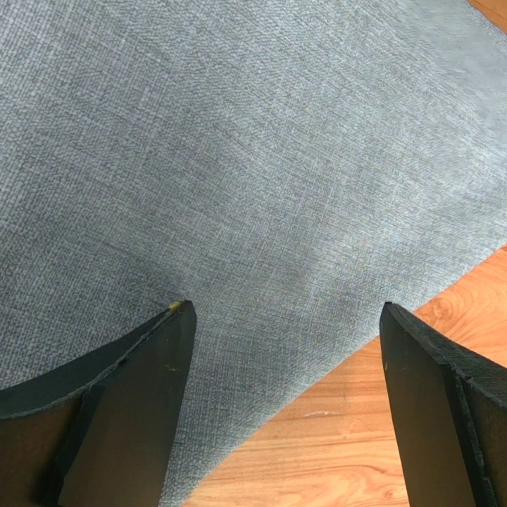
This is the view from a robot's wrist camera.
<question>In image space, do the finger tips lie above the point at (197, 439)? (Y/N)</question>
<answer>Y.</answer>
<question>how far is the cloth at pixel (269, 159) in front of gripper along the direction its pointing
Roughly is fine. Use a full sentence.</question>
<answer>In the pointing direction, the distance still to close between the jaws and the cloth at pixel (269, 159) is 5 cm.</answer>
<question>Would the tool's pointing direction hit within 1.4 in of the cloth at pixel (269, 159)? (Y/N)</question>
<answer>Y</answer>
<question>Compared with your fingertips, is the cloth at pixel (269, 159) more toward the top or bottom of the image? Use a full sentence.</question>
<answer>The cloth at pixel (269, 159) is closer to the top edge than the fingertips.</answer>
